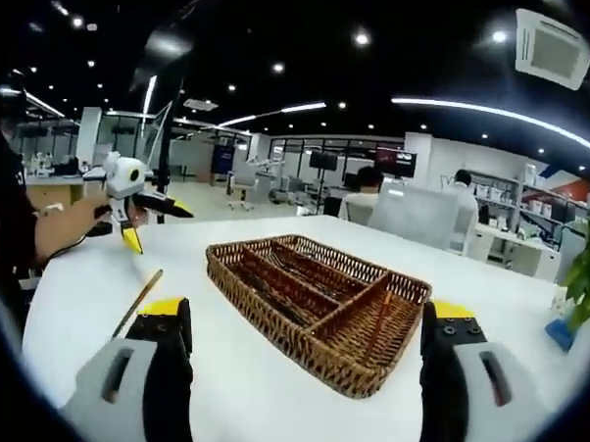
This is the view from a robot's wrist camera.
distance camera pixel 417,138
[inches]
160.5 inches.
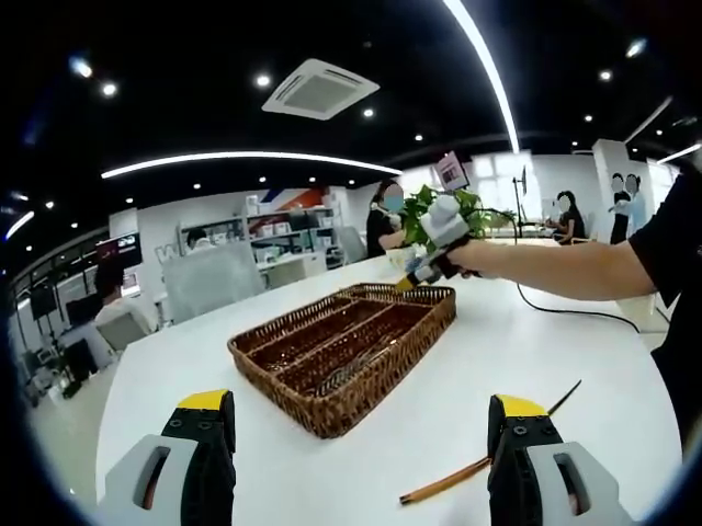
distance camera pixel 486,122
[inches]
114.7 inches.
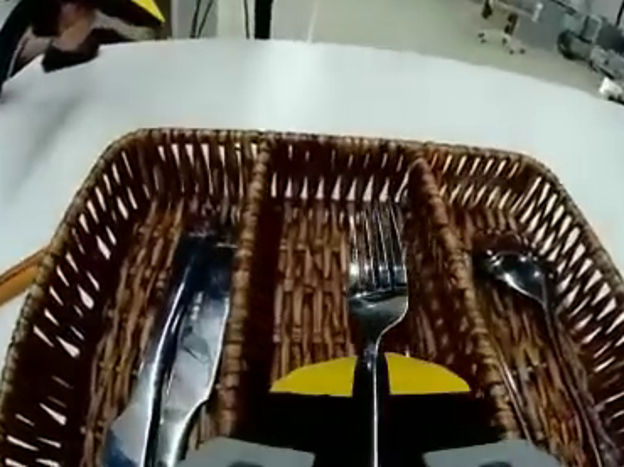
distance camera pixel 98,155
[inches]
9.6 inches.
